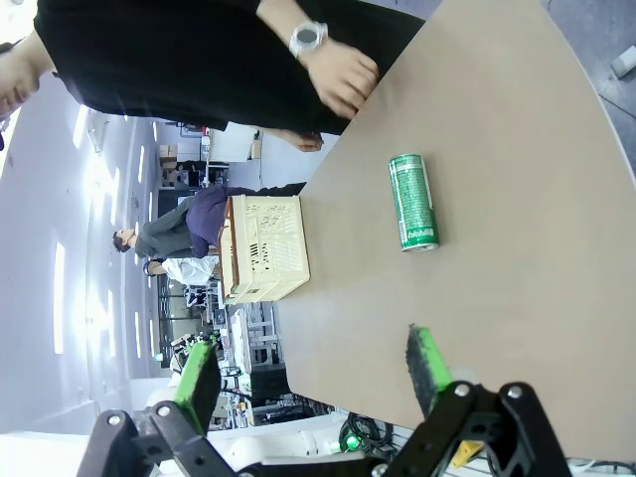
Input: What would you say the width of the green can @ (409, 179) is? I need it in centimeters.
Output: Around 4.9cm, I'd say.
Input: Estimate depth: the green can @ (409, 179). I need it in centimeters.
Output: About 46.7cm from the camera.
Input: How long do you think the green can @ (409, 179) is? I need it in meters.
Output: About 0.132m, I think.
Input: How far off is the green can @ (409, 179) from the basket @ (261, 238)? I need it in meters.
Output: My estimate is 0.567m.
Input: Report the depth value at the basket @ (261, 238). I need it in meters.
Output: The basket @ (261, 238) sits about 0.957m away.
